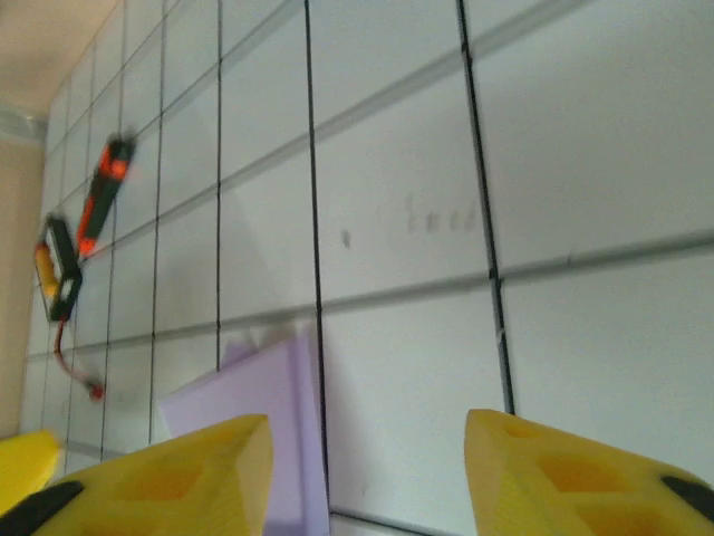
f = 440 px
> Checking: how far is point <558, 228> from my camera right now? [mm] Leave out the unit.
158
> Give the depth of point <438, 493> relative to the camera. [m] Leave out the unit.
0.177
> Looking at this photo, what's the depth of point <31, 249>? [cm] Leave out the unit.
70.1
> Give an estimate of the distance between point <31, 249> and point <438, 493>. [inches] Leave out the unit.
30.5
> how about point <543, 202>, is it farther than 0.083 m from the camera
Yes.
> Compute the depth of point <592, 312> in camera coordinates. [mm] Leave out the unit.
147
